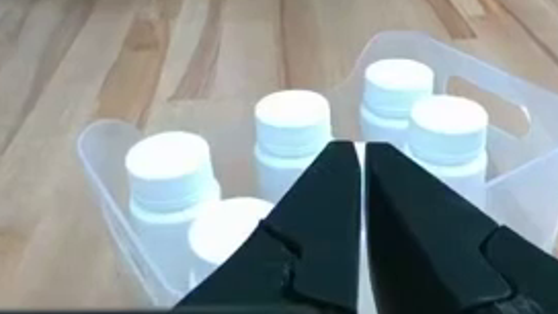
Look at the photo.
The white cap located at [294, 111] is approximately 3 centimetres in width.
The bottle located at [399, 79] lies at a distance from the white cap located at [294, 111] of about 6 centimetres.
